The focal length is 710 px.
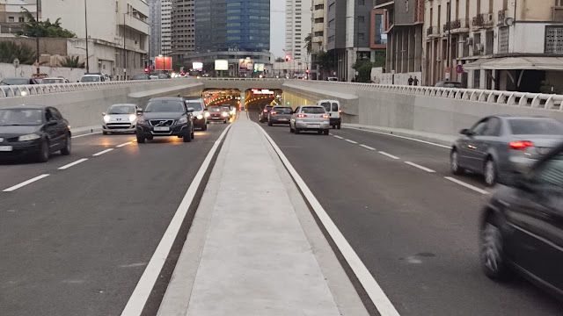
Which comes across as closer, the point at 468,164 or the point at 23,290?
the point at 23,290

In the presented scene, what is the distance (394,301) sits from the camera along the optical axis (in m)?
6.23

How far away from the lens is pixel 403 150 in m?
25.1

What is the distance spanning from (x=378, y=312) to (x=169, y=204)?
20.8 ft

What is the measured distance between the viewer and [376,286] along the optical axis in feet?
21.9

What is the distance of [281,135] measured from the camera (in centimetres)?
3522

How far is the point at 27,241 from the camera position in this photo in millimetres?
8766

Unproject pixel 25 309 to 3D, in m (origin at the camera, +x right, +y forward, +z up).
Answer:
(-2.15, 5.96, -1.27)

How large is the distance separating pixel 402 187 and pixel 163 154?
30.9 ft

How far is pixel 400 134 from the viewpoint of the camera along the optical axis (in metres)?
37.4

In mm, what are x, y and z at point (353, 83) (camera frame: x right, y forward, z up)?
(7165, 71125, 7429)

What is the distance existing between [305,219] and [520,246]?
13.4ft

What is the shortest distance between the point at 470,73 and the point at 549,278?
60365 mm

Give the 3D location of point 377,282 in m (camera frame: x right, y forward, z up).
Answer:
(0.93, 6.88, -1.20)

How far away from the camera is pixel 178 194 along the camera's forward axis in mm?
12859

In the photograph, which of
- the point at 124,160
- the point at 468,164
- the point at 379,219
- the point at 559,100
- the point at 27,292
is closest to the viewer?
the point at 27,292

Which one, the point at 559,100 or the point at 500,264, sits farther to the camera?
the point at 559,100

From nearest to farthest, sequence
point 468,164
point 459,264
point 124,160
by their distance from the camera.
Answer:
point 459,264, point 468,164, point 124,160

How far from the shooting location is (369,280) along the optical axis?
691 cm

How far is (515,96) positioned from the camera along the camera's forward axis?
26688mm

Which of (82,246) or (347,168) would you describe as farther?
(347,168)

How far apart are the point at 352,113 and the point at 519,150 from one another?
159ft

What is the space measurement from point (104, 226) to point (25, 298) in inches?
139
